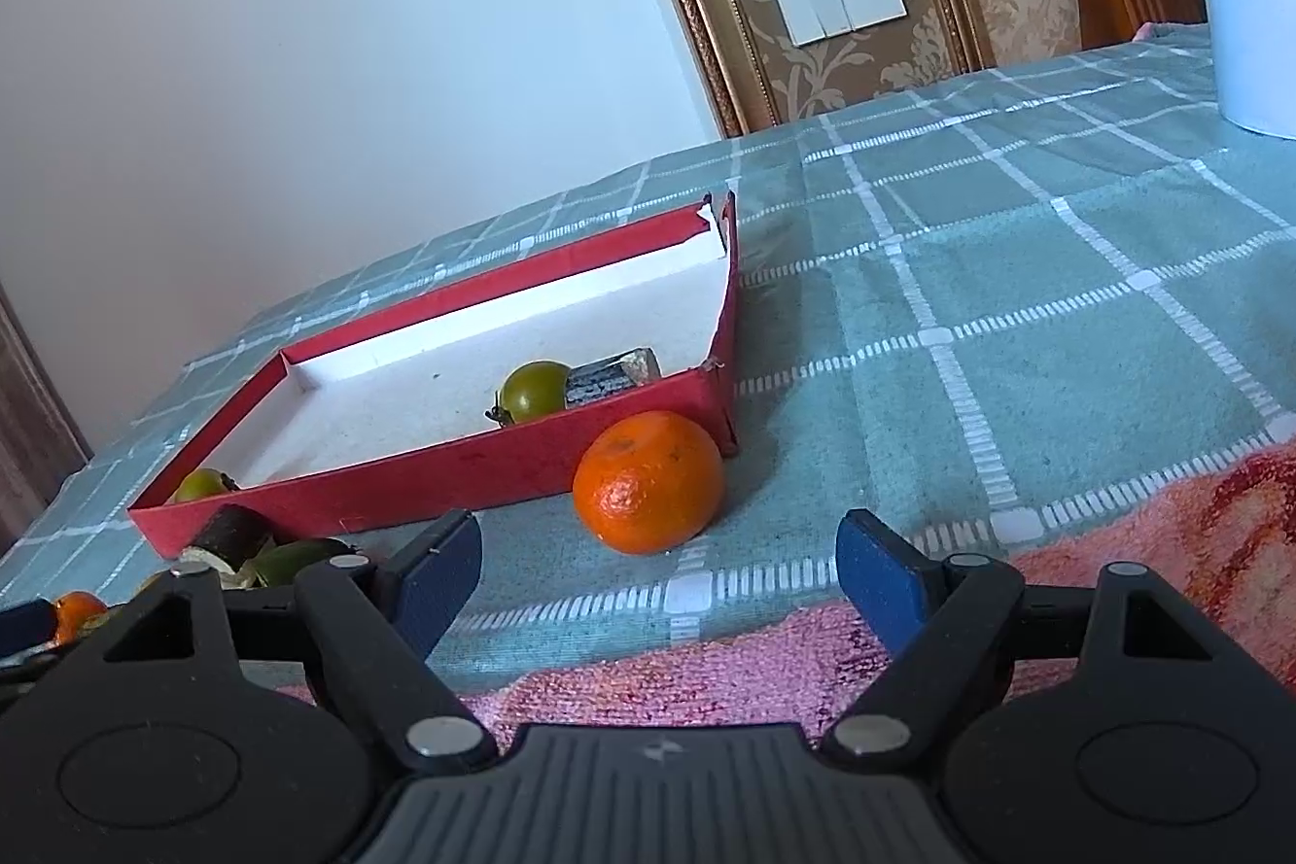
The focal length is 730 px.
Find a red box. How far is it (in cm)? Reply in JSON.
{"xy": [302, 413], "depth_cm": 42.8}
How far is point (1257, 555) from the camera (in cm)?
10.9
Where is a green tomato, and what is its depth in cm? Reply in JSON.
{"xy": [534, 391], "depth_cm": 27.7}
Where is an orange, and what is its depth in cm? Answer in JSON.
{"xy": [648, 483], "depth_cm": 20.0}
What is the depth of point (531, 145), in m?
0.976
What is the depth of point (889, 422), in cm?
22.6
